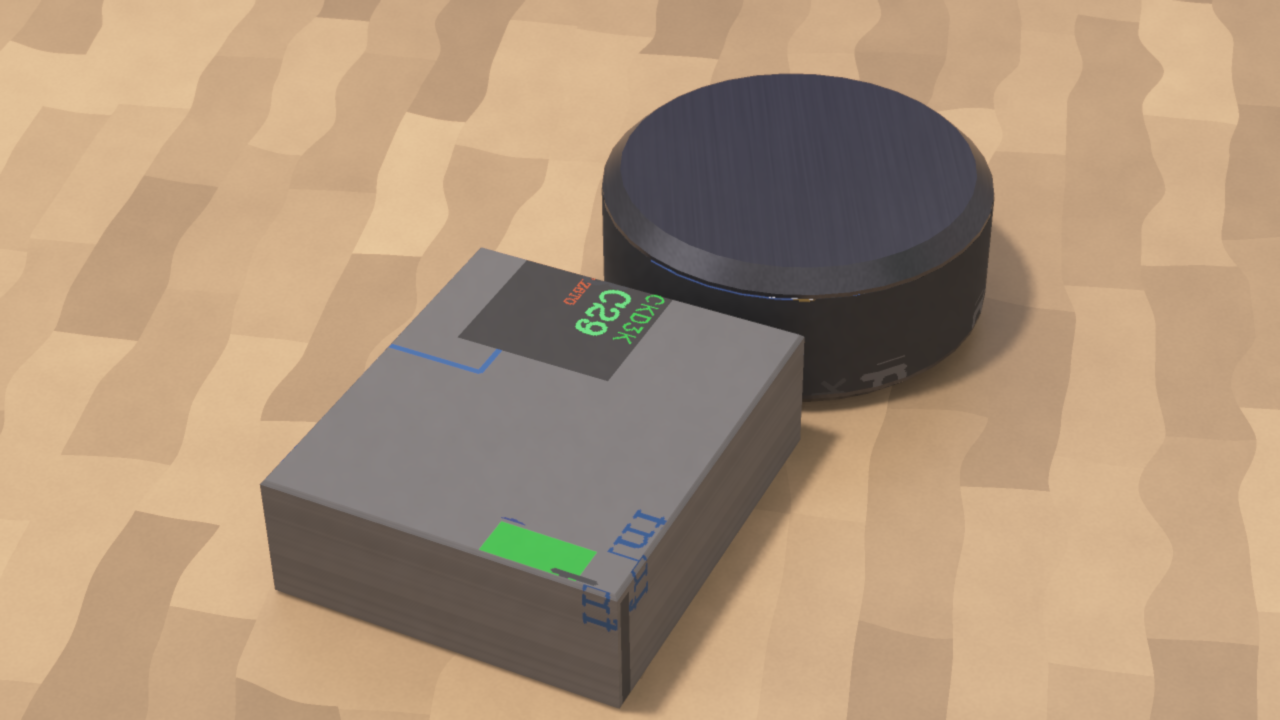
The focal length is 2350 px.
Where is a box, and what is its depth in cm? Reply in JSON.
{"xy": [538, 472], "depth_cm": 43.9}
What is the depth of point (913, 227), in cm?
49.0
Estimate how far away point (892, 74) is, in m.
0.607
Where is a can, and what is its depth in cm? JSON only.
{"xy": [808, 221], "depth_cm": 49.2}
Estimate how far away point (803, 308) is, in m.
0.480
